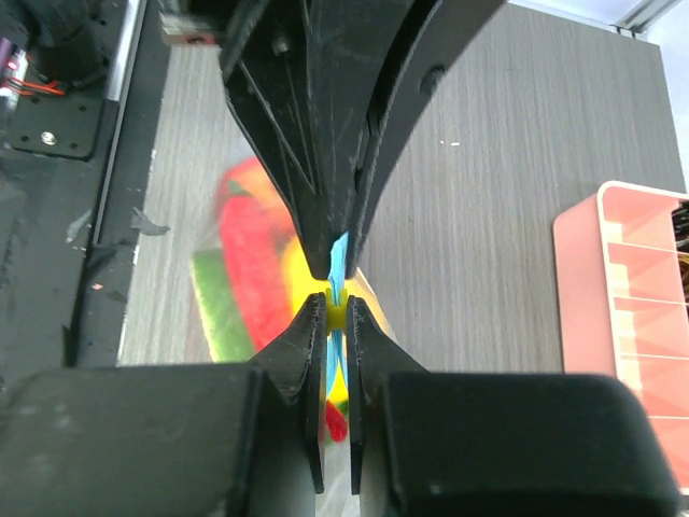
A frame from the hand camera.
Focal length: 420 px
**The surface at x=579, y=332 closer than the surface at x=562, y=49?**
yes

**Determine the distance from the surface at x=584, y=85 to the surface at x=520, y=288. (Unit: cm) Answer in a sentence.**
The estimated distance from the surface at x=520, y=288 to the surface at x=584, y=85 is 33.1 cm.

**Work out how far the surface at x=303, y=312 is from the camera's viewpoint. (Unit: cm) Answer in a sentence.**
The distance between the camera and the surface at x=303, y=312 comes out to 12.5 cm.

